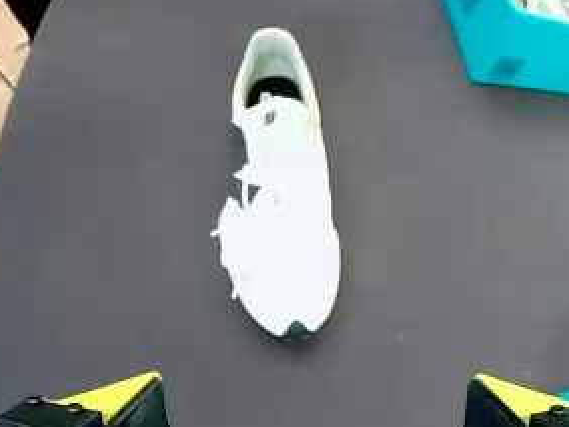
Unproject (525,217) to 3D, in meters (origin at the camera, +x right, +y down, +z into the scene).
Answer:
(0.284, 0.003, 0.441)

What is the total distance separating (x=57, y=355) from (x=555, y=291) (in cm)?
55.7

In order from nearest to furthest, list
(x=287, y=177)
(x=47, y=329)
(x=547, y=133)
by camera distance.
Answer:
(x=287, y=177) → (x=47, y=329) → (x=547, y=133)

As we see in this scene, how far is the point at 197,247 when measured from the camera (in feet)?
1.400

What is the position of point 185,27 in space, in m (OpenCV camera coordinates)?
(-0.142, -0.261, 0.542)

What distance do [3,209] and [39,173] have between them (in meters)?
0.066

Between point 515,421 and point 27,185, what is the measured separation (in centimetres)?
53.6

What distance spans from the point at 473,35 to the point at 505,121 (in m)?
0.124

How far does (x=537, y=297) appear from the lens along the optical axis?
40.6 cm

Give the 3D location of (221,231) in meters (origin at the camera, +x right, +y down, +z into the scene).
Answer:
(-0.063, 0.018, 0.419)

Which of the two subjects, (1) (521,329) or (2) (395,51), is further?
(2) (395,51)

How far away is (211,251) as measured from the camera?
42.5 cm

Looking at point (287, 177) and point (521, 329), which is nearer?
point (287, 177)

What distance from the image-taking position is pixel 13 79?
1.487m

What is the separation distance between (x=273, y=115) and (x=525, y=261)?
321 mm

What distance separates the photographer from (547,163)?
18.47 inches

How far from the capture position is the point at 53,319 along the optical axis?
39.5 centimetres

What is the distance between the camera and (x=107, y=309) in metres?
0.401

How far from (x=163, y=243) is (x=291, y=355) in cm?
17.4

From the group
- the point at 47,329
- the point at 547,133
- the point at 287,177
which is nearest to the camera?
the point at 287,177

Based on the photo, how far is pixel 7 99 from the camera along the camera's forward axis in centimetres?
145.1

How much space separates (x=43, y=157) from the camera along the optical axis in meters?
0.467

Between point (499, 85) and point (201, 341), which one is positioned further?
point (499, 85)
